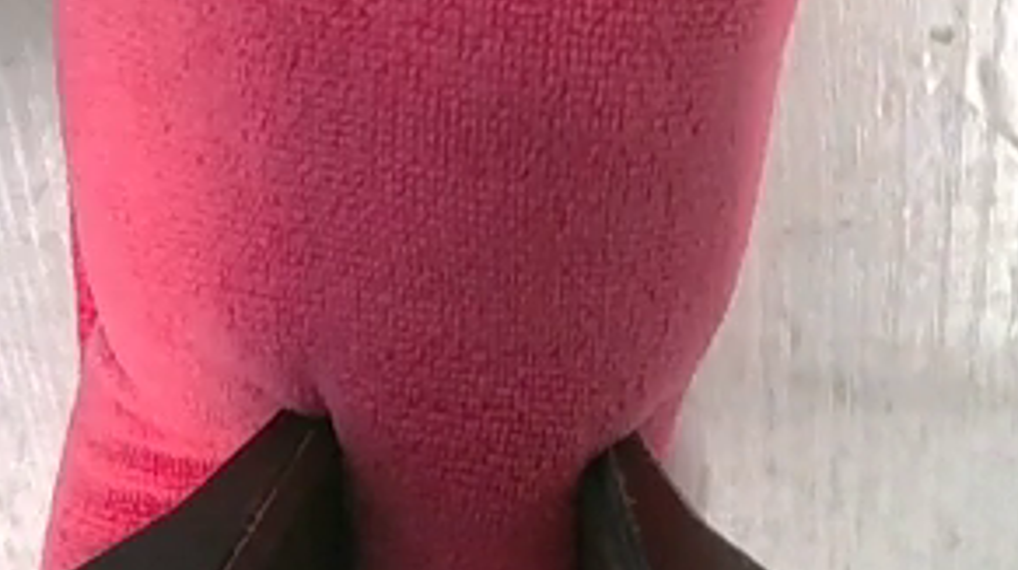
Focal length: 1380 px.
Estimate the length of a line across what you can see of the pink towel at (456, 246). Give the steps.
True size ≈ 6.5 cm
Endpoints: (75, 193), (733, 285)
Size in the image = √((733 − 75)² + (285 − 193)²) = 664 px
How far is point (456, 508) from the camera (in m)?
0.13
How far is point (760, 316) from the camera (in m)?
0.17
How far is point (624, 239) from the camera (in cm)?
12.1
